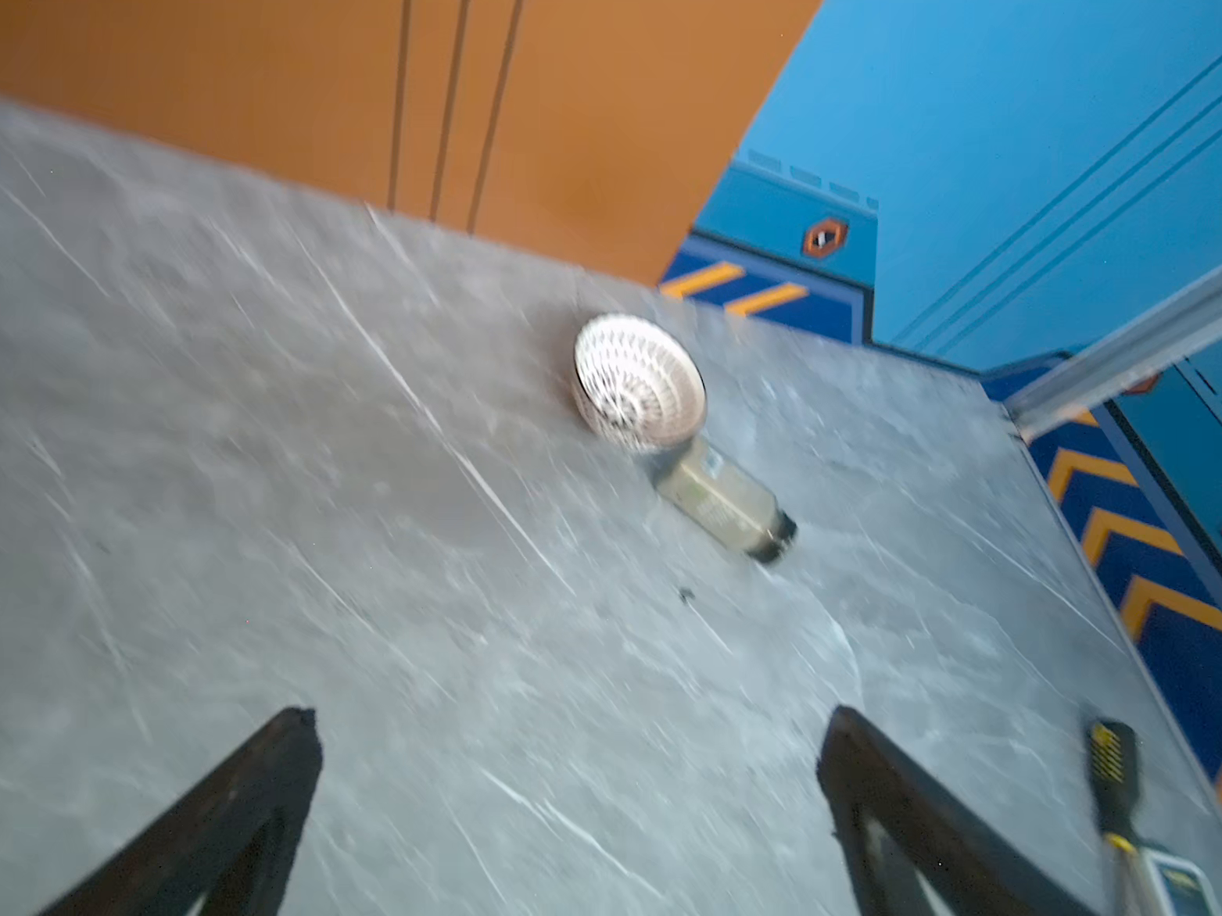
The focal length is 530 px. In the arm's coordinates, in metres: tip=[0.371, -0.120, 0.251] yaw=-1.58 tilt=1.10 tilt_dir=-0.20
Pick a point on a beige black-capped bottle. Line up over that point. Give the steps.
Beige black-capped bottle: at (720, 506)
Spot straight below the gripper: (406, 799)
Gap right in the image ≈ 0.200 m
Gap up in the image ≈ 0.174 m
Image right, in the arm's axes = (cos(yaw), sin(yaw)) = (cos(-1.58), sin(-1.58)) = (-0.009, -1.000)
Image up, in the arm's axes = (-sin(yaw), cos(yaw)) = (1.000, -0.009)
Move = gap right × image right + gap up × image up = 0.200 × (-0.009, -1.000) + 0.174 × (1.000, -0.009) = (0.172, -0.202) m
New position = tip + move = (0.371, -0.120) + (0.172, -0.202) = (0.543, -0.322) m
Distance to move = √(0.172² + (-0.202)²) = 0.265 m
Lined up already (within 0.02 m)? 0.265 ≥ 0.02, so no
